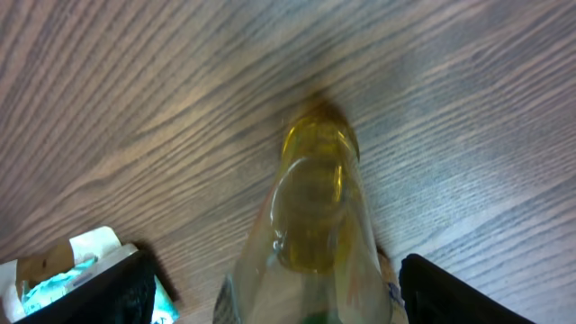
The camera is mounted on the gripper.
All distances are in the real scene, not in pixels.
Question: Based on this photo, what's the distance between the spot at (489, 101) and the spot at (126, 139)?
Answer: Around 22.6 centimetres.

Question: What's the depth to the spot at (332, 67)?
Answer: Approximately 16.4 centimetres.

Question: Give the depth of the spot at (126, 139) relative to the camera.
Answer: Around 20.1 centimetres.

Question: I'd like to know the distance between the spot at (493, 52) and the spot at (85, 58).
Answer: About 23.7 centimetres.

